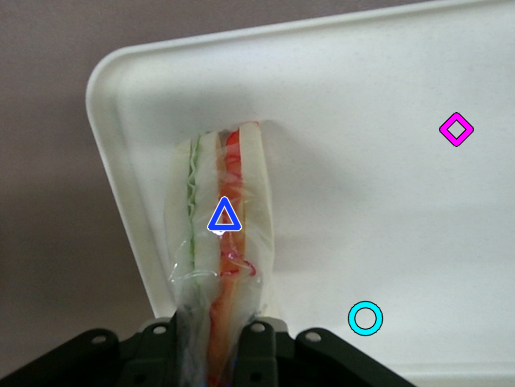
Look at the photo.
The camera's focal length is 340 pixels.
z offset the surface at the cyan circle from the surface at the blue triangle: 0.102 metres
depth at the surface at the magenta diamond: 0.184 metres
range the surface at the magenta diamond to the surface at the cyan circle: 0.143 metres
